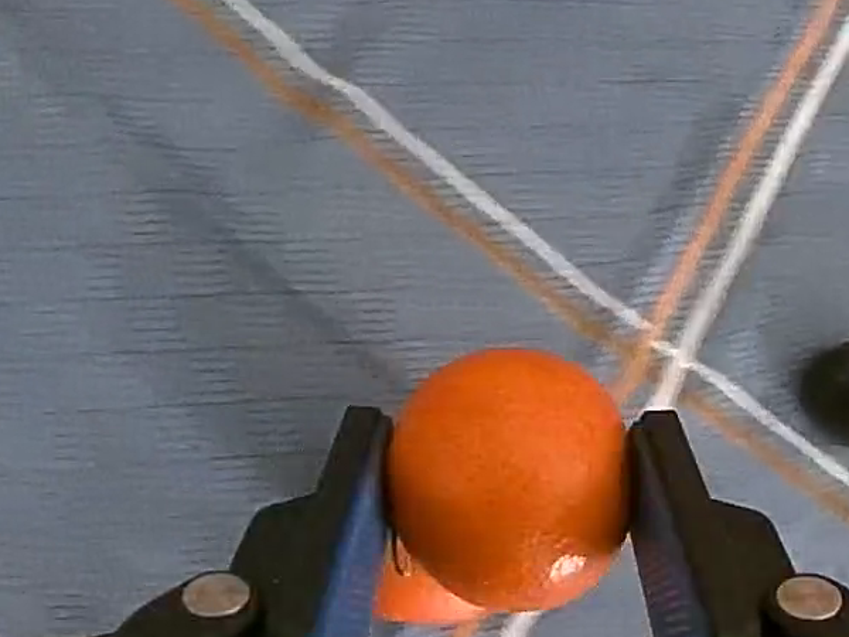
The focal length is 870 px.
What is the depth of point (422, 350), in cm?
18.1
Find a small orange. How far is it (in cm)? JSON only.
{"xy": [504, 474], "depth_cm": 9.9}
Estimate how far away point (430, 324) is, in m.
0.183
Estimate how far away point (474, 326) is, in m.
0.186
